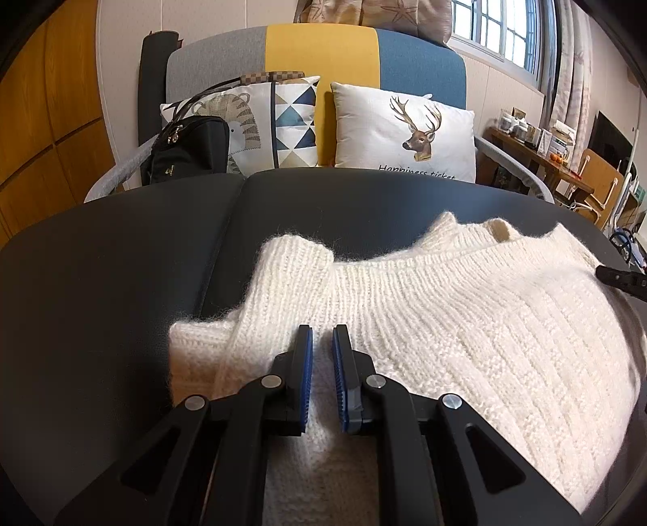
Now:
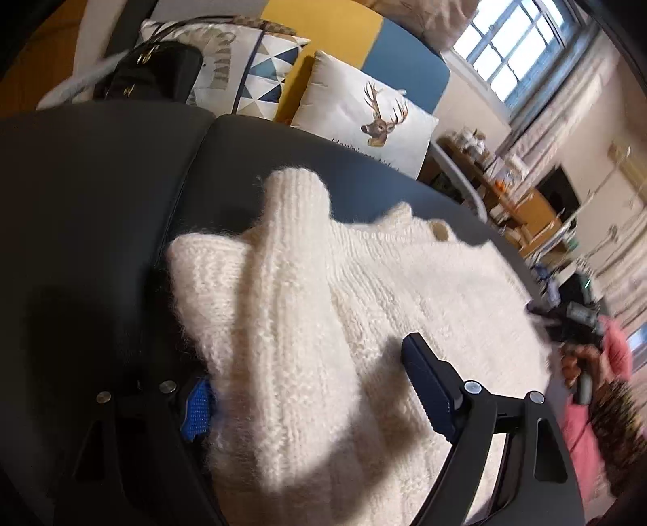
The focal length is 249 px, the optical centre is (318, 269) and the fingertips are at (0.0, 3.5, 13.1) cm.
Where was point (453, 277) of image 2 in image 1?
[514, 283]
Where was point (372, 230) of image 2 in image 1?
[409, 255]
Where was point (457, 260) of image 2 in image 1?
[521, 259]
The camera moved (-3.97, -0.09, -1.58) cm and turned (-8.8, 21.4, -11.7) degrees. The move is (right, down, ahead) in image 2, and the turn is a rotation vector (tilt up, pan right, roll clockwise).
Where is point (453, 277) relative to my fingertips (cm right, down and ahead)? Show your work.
Match in image 1: (514, 283)
Lens distortion: too large to triangulate
Depth ~ 20.7 cm
Right of the camera ~ 12.5 cm
Down from the camera ~ 0.8 cm
Offset = (right, down, depth) - fingertips = (12.5, 0.8, 20.7) - (0.0, 3.5, 13.1) = (12.5, -2.7, 7.6) cm
Between the fingers? no
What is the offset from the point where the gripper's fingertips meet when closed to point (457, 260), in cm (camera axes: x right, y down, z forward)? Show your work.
Match in image 1: (521, 259)
Lens distortion: too large to triangulate
Depth ~ 23.5 cm
Right of the camera ~ 14.7 cm
Down from the camera ~ -0.9 cm
Offset = (right, down, depth) - fingertips = (14.7, -0.9, 23.5) - (0.0, 3.5, 13.1) = (14.7, -4.4, 10.4) cm
Between the fingers? no
